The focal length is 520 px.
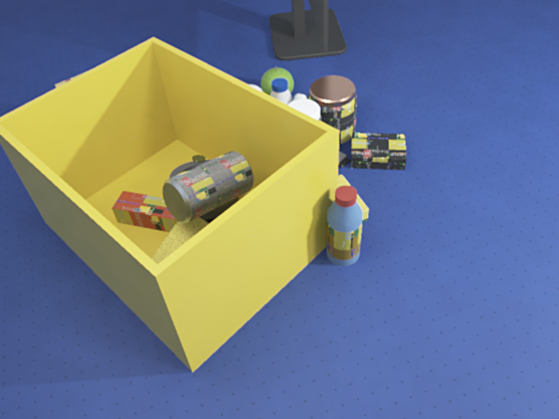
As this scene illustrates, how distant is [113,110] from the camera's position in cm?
86.5

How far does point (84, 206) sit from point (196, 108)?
33.9cm

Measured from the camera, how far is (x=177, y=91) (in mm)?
899

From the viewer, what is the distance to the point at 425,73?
1.12 metres

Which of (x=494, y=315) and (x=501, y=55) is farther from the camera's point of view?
(x=501, y=55)

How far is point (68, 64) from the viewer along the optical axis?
4.061 feet

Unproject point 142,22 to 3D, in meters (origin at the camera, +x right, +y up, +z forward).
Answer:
(-0.370, 0.503, 1.360)

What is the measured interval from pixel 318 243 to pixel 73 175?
0.43m

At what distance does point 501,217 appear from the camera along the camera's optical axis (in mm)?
844

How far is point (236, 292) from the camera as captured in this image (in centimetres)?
68.0

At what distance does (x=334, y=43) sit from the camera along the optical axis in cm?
120.8

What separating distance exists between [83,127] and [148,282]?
384mm

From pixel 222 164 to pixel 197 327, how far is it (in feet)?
0.74

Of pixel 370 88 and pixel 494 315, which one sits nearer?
pixel 494 315

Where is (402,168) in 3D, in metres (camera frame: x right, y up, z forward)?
(0.217, 0.073, 0.923)

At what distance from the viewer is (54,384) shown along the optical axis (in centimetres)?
69.4
